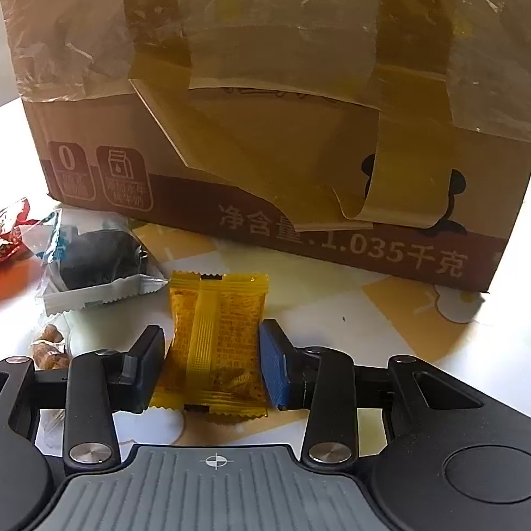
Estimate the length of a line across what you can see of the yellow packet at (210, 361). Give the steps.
Actual size ≈ 4.8 cm
Edge pixels: (208, 412), (214, 275)
Size in pixels = √((214 − 208)² + (412 − 275)²) = 137 px
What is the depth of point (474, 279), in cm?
17.6
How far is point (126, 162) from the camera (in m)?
0.234
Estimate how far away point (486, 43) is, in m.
0.114
